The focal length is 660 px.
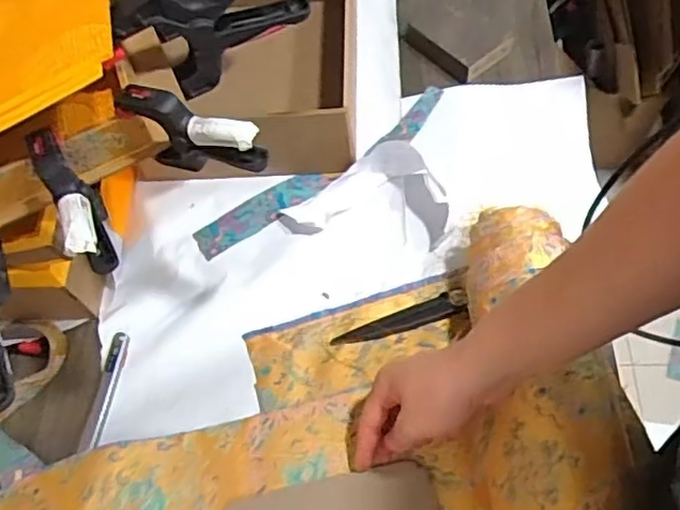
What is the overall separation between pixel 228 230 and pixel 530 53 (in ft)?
1.269

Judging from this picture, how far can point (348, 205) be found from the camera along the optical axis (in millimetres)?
650

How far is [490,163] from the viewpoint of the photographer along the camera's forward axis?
2.391ft

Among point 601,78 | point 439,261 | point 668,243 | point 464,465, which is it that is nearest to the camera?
point 668,243

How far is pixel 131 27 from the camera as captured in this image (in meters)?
0.495

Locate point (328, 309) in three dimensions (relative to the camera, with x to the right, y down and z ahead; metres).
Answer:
(-0.011, 0.050, 0.609)

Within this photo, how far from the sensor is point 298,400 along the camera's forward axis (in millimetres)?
569

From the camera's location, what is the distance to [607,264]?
381 mm

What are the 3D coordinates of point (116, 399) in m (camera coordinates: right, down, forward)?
(-0.197, 0.127, 0.584)

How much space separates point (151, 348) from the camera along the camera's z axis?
60.7cm

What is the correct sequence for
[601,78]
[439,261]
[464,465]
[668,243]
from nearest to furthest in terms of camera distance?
[668,243]
[464,465]
[439,261]
[601,78]

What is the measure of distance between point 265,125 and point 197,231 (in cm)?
13.1

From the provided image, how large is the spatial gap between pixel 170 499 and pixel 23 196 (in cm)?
26.8

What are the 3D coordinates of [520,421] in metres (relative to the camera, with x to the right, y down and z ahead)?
(0.128, 0.118, 0.469)

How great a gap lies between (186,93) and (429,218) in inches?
9.90

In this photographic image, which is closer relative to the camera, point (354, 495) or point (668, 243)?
point (668, 243)

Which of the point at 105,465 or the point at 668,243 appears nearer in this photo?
the point at 668,243

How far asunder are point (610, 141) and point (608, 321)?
1.034m

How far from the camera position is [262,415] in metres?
0.565

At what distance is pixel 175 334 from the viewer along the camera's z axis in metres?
0.612

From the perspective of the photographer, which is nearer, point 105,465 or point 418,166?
point 105,465

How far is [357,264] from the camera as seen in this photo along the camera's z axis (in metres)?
0.623

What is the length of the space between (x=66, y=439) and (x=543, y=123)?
55.8cm
